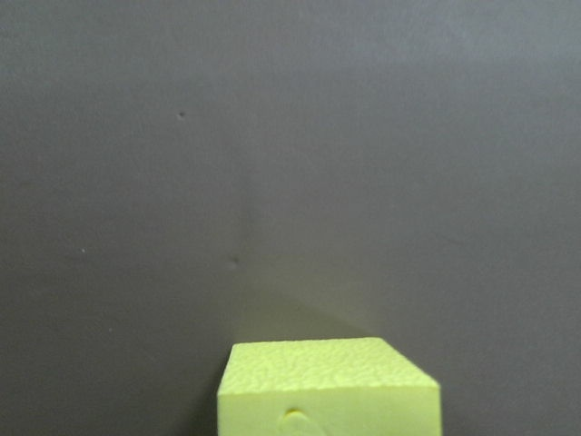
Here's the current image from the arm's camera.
What's the camera depth reading for the point at (x=316, y=123) (inches)?
7.1 in.
what depth is the point at (x=462, y=267) at
Use inches.
7.1 in.
how far away is the point at (x=231, y=72) from the point at (x=199, y=254)
Use inches.
3.1 in.
